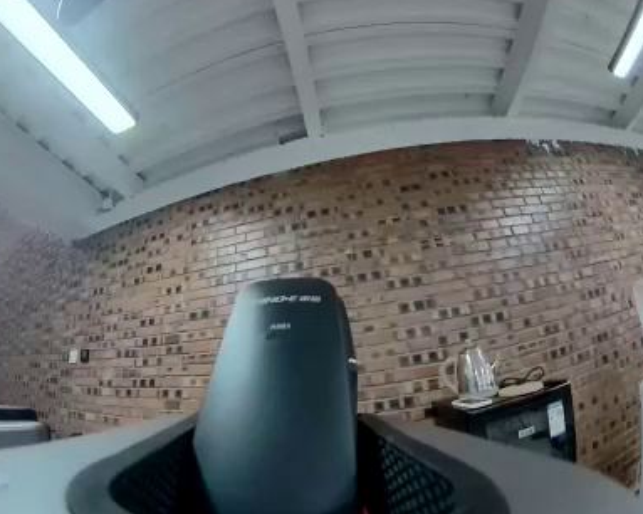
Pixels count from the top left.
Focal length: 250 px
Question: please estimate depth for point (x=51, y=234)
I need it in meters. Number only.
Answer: 1.75

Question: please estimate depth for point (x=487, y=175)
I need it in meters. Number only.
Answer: 1.42

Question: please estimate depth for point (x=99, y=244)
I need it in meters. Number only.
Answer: 1.55

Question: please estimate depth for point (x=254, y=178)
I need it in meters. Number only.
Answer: 1.57

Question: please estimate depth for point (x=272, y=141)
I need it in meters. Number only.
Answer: 1.86

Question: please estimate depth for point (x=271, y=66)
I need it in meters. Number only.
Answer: 1.35

